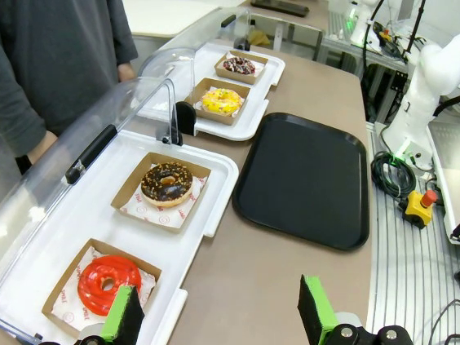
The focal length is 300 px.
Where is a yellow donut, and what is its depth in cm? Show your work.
Location: (223, 101)
Edge pixels: (202, 96), (241, 105)
Size in the image = √((241 - 202)² + (105 - 96)²) = 40 px
Physical size ≈ 9.7 cm
Depth = focal length × physical size / size in the image = 300 × 9.7 / 40 = 72.8 cm
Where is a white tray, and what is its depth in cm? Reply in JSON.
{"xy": [84, 215], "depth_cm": 49.9}
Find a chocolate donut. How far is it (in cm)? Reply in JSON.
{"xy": [236, 64], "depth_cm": 79.1}
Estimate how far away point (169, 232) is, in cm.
48.2
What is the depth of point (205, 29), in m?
0.602
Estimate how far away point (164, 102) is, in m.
0.517
